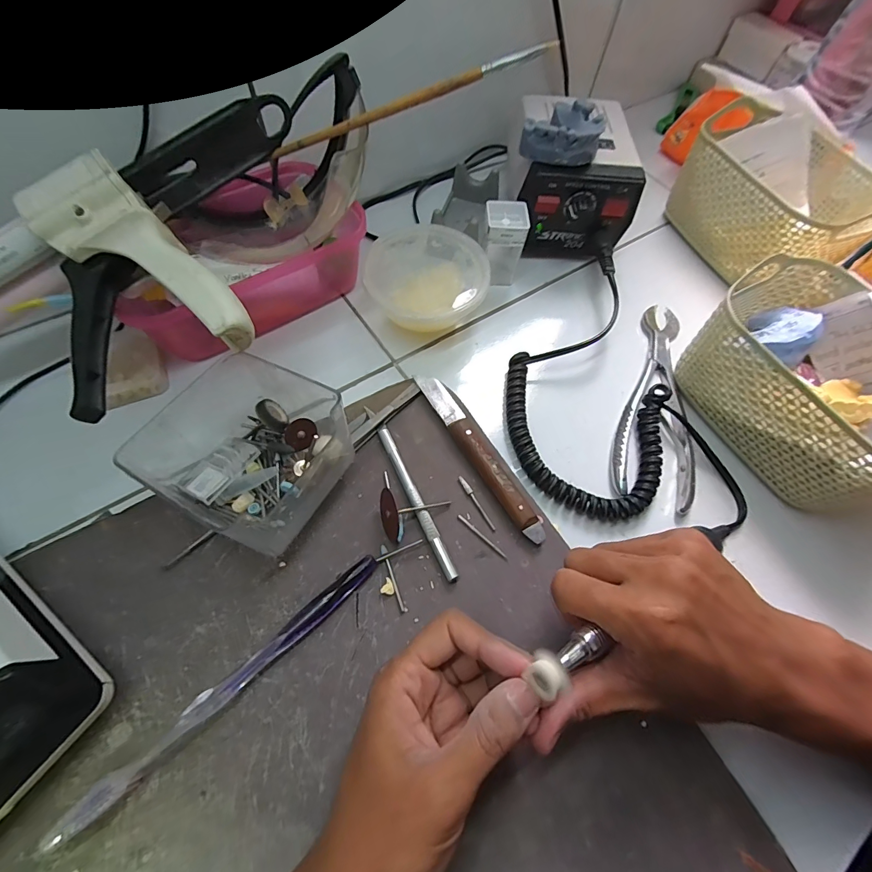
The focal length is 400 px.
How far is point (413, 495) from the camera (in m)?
0.28
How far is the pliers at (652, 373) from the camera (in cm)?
32.9
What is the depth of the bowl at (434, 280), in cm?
35.1
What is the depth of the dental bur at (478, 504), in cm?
28.2
